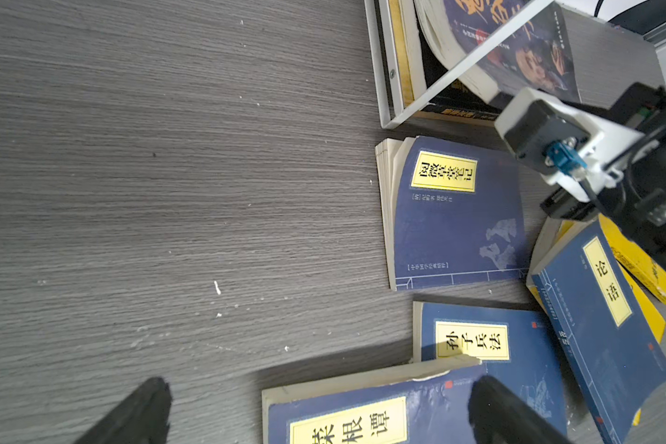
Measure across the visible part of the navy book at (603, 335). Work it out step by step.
Real span ≈ 18.7 cm
Edges: (559, 242), (639, 408)
Span in pixels = sqrt((639 - 559)^2 + (408 - 242)^2) = 184 px
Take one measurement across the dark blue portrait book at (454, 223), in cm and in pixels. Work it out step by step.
Real span ≈ 13.0 cm
Edges: (446, 140), (460, 284)
Span in pixels = sqrt((460 - 446)^2 + (284 - 140)^2) = 145 px
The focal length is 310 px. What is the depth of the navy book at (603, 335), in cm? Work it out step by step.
Distance from the camera = focal length * real span / span in pixels = 310 * 18.7 / 184 = 31.5 cm
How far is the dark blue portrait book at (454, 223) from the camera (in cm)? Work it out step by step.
Distance from the camera = focal length * real span / span in pixels = 310 * 13.0 / 145 = 27.8 cm
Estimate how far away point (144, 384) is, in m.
0.09
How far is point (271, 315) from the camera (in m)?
0.24
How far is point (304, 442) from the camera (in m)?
0.21
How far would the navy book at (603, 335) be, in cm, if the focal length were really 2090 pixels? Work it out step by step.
Distance from the camera = focal length * real span / span in pixels = 2090 * 18.7 / 184 = 212.4 cm
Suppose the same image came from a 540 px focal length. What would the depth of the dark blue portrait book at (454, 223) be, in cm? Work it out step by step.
Distance from the camera = focal length * real span / span in pixels = 540 * 13.0 / 145 = 48.4 cm
